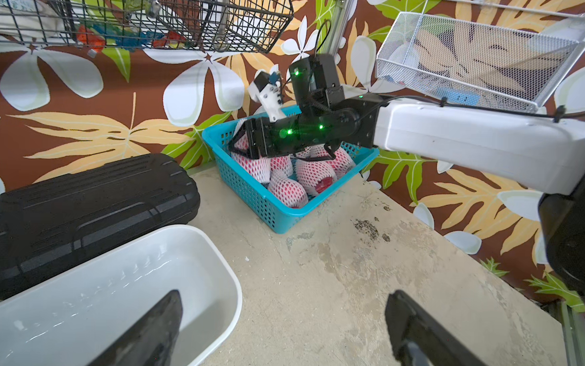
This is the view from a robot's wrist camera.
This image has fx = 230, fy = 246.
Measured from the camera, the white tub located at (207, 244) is thirty-one centimetres away.
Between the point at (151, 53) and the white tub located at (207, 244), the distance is twenty-nine centimetres.
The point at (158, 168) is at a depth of thirty-eight centimetres.
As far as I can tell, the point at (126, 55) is thirty-three centimetres from the camera.
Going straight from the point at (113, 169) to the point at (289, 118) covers thirty centimetres.
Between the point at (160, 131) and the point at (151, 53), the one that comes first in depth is the point at (151, 53).
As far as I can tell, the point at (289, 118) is thirty-eight centimetres from the camera.
